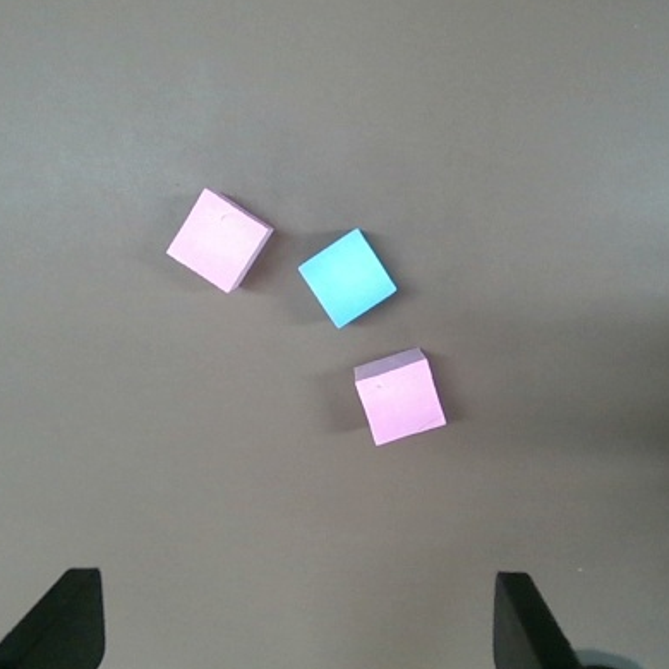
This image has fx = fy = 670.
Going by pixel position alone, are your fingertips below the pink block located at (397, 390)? Yes.
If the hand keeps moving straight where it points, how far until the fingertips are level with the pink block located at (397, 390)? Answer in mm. Looks like 400 mm.
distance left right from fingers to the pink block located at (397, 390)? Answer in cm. 5.8 cm to the right or so.
